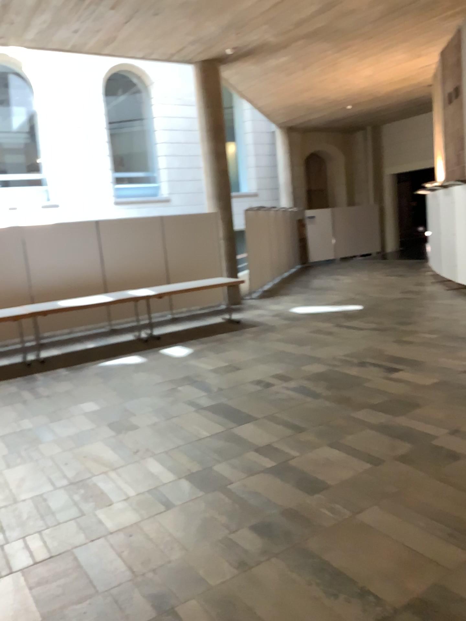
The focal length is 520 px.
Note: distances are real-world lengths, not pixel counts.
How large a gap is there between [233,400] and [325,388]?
874 mm

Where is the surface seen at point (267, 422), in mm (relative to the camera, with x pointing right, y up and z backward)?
(283, -956, -4207)

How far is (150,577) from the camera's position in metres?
2.42

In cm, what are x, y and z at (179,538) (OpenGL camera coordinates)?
(-27, -122, -270)

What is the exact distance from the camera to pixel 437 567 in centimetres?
230

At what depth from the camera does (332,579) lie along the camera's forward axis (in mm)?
2283

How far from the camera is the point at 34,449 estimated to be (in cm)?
408

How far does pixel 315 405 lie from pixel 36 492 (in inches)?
90.5

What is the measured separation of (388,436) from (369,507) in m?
0.96

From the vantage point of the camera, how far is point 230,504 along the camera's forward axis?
2979 mm

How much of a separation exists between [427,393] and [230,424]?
1.72 metres

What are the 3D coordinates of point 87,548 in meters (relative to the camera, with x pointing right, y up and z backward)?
(-0.75, -1.27, -2.71)

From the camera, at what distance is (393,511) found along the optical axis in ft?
9.06

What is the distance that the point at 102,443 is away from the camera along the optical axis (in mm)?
4062

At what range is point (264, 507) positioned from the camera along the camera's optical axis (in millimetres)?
2922

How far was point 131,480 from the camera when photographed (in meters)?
3.41
